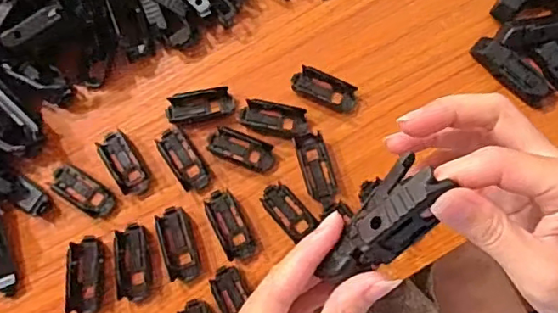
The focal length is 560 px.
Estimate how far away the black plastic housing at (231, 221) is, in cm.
38.9
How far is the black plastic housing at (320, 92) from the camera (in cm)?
41.8
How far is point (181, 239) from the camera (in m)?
0.38
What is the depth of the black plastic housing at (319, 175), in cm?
40.1
